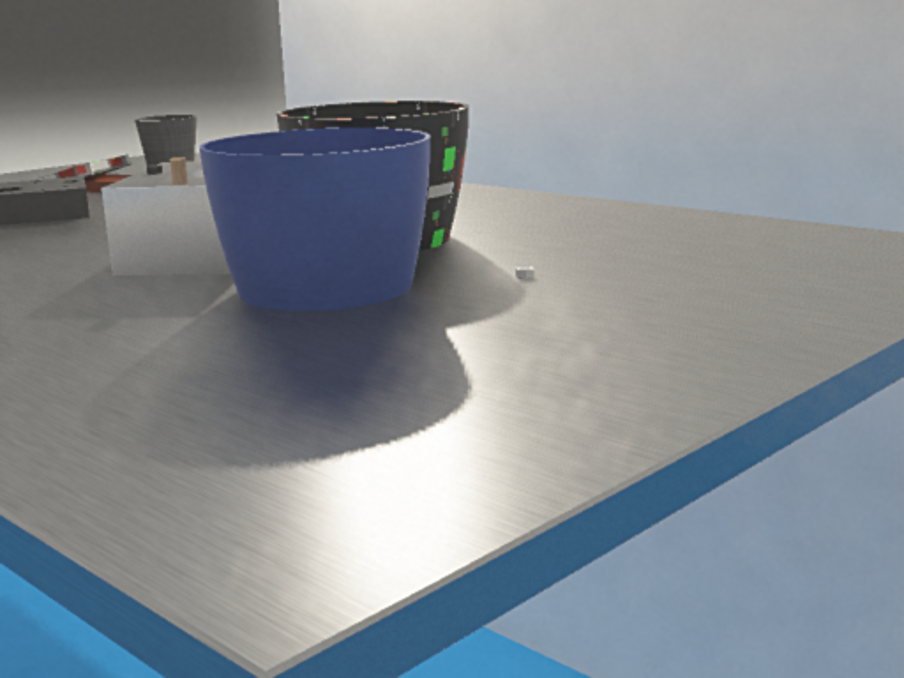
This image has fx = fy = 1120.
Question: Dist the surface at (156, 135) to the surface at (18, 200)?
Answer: 28.0 centimeters

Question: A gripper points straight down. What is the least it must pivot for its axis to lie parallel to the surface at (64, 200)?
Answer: 1 degree

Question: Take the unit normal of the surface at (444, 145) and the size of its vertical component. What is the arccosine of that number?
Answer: 83 degrees

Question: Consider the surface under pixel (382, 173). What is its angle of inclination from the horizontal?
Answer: 85 degrees

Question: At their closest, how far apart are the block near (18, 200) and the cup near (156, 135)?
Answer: 16.4 centimeters

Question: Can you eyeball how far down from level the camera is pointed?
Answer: 17 degrees

